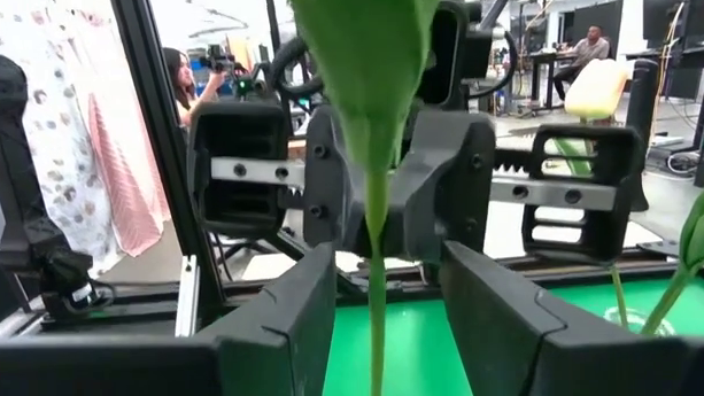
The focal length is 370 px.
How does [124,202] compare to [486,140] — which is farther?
[124,202]

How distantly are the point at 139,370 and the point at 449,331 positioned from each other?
0.510m

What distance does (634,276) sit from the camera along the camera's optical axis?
21.54 inches

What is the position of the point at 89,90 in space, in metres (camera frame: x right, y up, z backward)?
(-1.810, 0.742, -2.534)

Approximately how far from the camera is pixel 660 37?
10.072 feet

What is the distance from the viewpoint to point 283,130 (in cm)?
17.6

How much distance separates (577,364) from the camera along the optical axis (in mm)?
51

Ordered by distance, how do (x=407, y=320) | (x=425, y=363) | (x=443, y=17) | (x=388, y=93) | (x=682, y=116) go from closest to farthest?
(x=388, y=93) < (x=443, y=17) < (x=425, y=363) < (x=407, y=320) < (x=682, y=116)

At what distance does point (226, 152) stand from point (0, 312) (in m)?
3.356

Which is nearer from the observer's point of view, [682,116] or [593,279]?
[593,279]

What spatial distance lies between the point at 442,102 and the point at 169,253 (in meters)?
3.128

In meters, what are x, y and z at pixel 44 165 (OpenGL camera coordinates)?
(-1.884, 0.196, -2.249)

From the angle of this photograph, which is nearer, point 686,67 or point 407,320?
point 407,320

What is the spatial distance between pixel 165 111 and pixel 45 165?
2404mm

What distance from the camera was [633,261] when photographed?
578 millimetres

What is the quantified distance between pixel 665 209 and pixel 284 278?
10.488ft

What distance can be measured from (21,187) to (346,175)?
62.9 cm

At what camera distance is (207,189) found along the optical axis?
174 millimetres

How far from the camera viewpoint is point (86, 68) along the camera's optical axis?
251.4 centimetres

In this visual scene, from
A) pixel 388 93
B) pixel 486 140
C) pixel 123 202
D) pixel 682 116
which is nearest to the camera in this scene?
pixel 388 93

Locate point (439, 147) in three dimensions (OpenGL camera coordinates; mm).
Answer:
(33, 19, -142)

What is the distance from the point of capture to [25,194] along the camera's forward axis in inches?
21.66

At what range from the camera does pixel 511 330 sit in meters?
0.068
